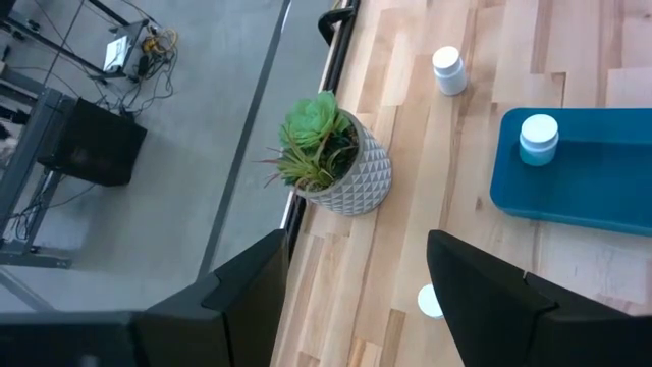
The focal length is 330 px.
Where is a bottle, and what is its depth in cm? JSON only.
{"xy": [446, 60], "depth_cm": 46.1}
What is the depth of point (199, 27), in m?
2.646
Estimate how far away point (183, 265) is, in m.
1.913
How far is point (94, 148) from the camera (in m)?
2.212
